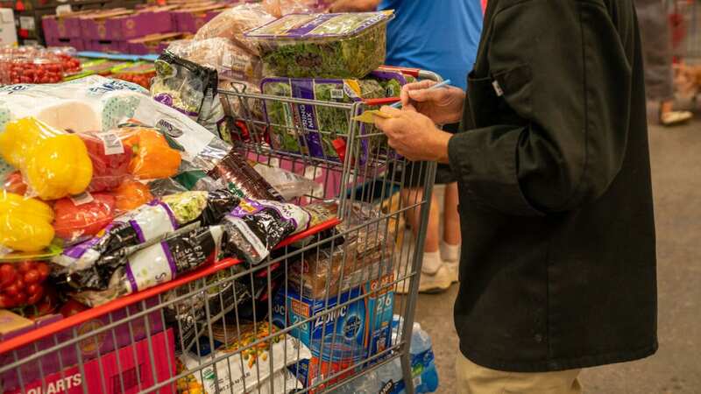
The spot at (572, 176) lies at a distance from the orange bell pepper at (151, 153) of about 2.2 ft.
The nearer to the camera, of the plastic grocery bag at (221, 58) and the bagged salad greens at (138, 234), is the bagged salad greens.
Seen from the camera, the cardboard box at (338, 327) lies at a depth of 6.2 ft.
